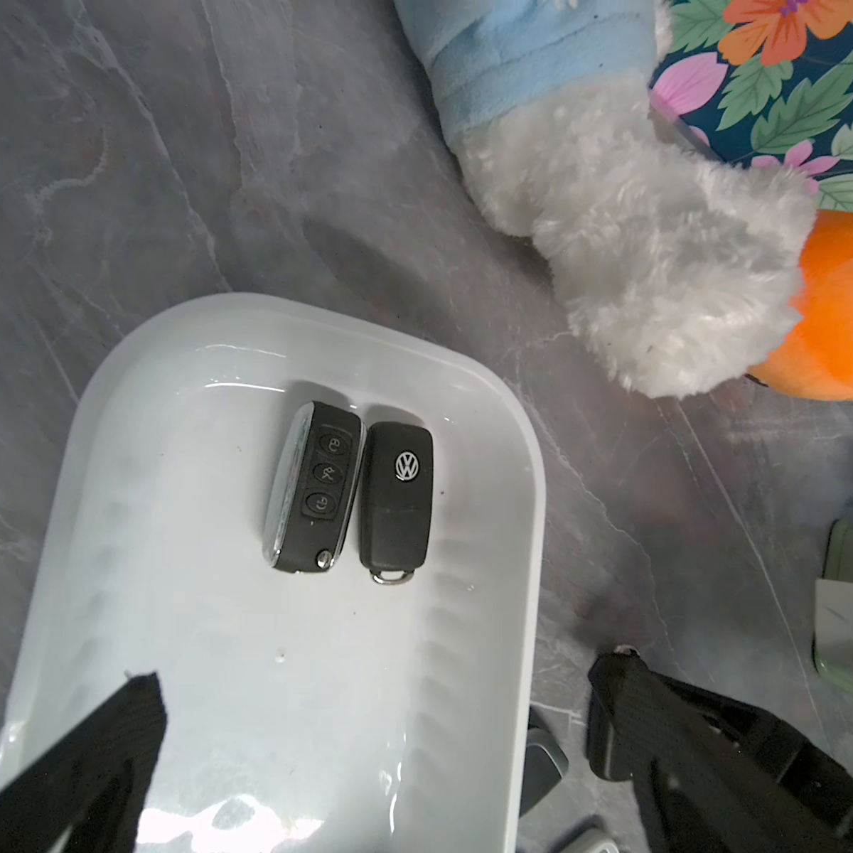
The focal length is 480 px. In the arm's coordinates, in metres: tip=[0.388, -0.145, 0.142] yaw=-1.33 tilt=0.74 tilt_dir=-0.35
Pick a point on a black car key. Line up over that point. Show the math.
Black car key: at (397, 457)
Where the gripper would land: (271, 587)
Gap right in the picture ≈ 0.050 m
Gap up in the picture ≈ 0.054 m
Picture right, in the arm's axes = (cos(yaw), sin(yaw)) = (cos(-1.33), sin(-1.33)) = (0.238, -0.971)
Picture up, in the arm's axes = (-sin(yaw), cos(yaw)) = (0.971, 0.238)
Move = gap right × picture right + gap up × picture up = 0.050 × (0.238, -0.971) + 0.054 × (0.971, 0.238) = (0.064, -0.036) m
Goal = tip + move = (0.388, -0.145) + (0.064, -0.036) = (0.452, -0.181) m
Length of the move = √(0.064² + (-0.036)²) = 0.073 m
Already lined up (within 0.02 m)? 0.073 ≥ 0.02, so no
